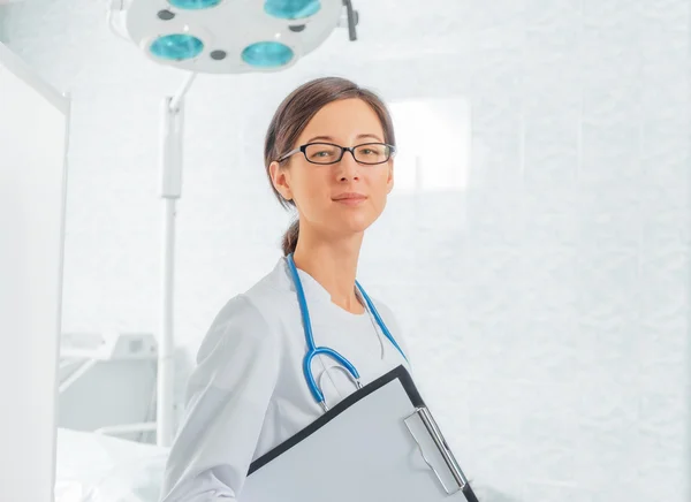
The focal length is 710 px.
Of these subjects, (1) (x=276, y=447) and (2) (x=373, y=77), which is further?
(2) (x=373, y=77)

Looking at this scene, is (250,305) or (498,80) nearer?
(250,305)

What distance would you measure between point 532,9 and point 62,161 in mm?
1692

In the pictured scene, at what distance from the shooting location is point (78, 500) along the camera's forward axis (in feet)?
4.24

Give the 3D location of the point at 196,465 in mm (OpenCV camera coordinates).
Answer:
(-148, 213, 700)

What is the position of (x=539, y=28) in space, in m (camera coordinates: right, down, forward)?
(0.54, -0.62, 1.97)

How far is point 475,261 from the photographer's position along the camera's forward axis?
6.52 feet

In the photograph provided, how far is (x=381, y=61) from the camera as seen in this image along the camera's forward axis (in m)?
2.11

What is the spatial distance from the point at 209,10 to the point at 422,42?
110 cm

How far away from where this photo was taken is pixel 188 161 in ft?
7.64

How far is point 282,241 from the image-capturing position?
102 centimetres

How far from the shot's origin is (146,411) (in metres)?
2.34

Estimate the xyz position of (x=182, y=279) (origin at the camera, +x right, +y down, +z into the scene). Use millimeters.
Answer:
(-532, 92, 2309)

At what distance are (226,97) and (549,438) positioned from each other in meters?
1.42

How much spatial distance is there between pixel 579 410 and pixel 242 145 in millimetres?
1281

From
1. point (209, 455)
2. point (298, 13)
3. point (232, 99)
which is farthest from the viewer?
point (232, 99)

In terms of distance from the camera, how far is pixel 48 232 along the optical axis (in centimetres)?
57

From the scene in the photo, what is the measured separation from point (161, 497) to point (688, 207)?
5.18ft

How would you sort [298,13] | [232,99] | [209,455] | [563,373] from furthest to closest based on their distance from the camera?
[232,99] → [563,373] → [298,13] → [209,455]

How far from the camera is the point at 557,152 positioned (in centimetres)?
193

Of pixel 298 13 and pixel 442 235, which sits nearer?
pixel 298 13

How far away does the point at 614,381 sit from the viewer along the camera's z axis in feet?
6.10

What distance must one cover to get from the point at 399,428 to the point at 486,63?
1.47 meters
